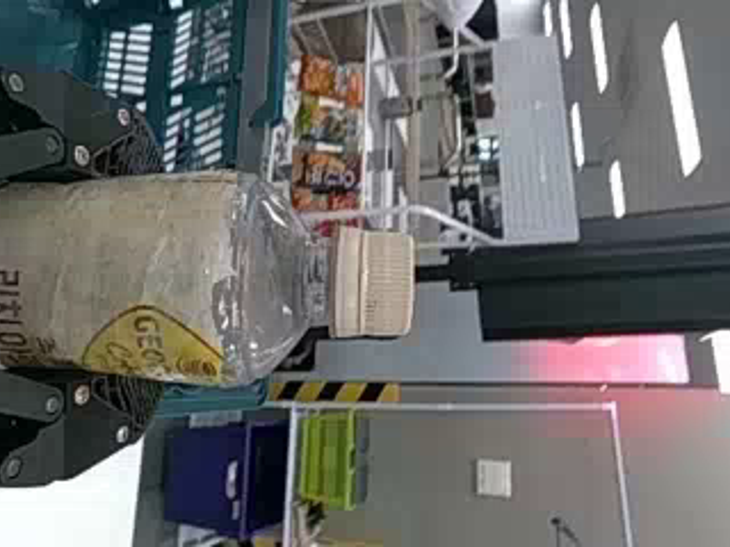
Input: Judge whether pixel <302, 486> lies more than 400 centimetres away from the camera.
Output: No
